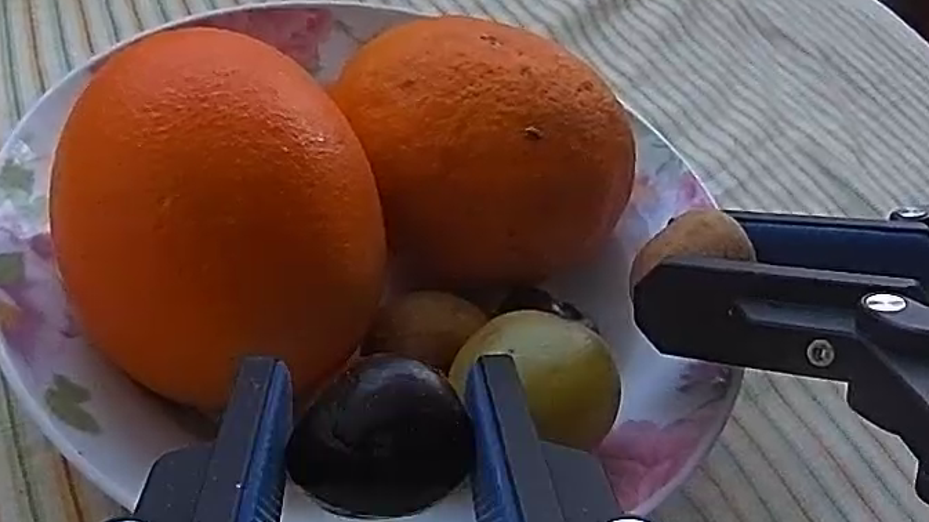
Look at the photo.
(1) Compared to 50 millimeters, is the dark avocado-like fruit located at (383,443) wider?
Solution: No.
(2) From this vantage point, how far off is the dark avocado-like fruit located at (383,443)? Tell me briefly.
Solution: It's about 105 millimeters away.
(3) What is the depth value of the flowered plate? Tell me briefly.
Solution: It's 143 millimeters away.
